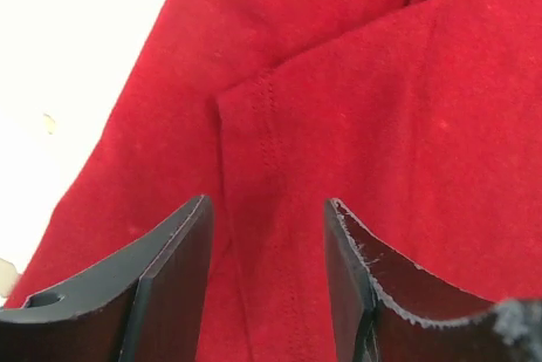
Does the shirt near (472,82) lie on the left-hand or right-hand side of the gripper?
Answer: Right.
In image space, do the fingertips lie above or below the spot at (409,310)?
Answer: Above.
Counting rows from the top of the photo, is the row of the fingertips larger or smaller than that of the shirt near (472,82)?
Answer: Larger.
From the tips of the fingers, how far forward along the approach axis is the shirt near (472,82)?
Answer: 6.7cm.
